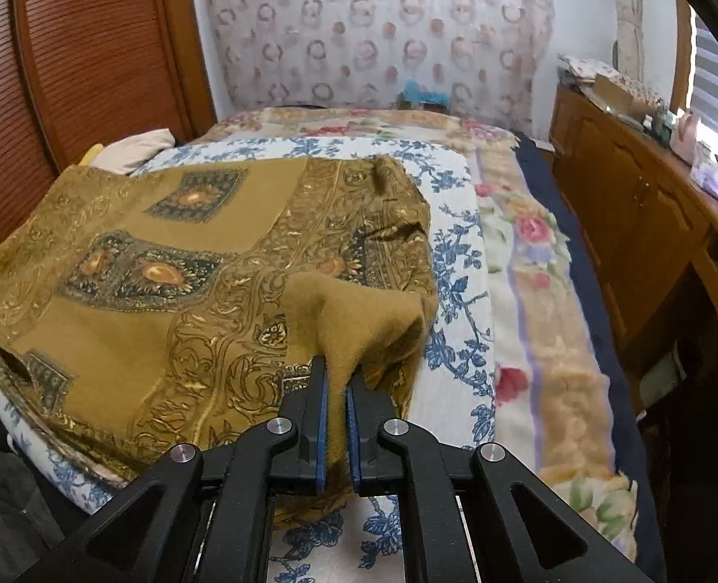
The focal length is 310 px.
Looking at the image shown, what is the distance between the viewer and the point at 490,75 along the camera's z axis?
4.827 feet

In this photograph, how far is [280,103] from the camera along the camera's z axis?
1911 mm

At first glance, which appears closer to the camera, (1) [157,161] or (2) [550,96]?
(1) [157,161]

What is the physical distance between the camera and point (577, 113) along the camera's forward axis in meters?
1.222

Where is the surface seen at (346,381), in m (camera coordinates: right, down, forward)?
(-0.004, 0.031, 0.105)

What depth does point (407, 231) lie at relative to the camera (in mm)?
214

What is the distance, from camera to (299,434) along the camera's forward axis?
0.077 m

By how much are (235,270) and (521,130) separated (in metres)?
2.153

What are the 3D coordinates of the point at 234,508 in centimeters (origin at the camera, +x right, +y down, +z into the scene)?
(-2.4, 4.4, 4.8)

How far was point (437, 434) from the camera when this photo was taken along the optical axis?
0.479 ft

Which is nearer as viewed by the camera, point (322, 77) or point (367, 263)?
point (367, 263)

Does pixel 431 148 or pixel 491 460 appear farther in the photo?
pixel 431 148

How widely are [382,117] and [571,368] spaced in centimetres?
119.3

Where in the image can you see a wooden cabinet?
(636, 212)

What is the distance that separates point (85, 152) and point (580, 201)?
222.6cm

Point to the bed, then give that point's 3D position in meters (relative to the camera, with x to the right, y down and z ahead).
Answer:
(545, 314), at (0.352, 0.044, 0.512)

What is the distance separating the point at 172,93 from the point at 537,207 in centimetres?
150.2

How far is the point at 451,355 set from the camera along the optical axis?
0.176 m

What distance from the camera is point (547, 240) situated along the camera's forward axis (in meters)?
0.657
